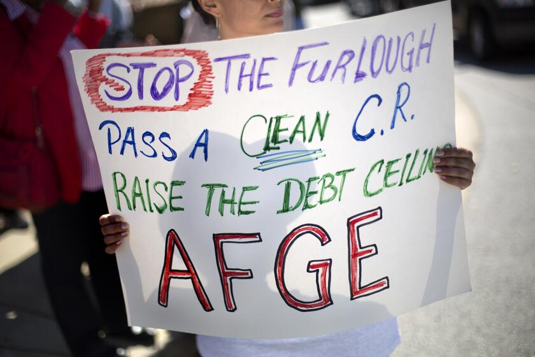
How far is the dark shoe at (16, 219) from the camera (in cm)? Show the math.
Edge pixels: (4, 223), (28, 223)
True size across the view ≈ 20.7 cm
Apparent size = 28 - 4 = 24 px
Focal length ≈ 530 px
Depth = focal length * true size / apparent size = 530 * 20.7 / 24 = 457.1 cm
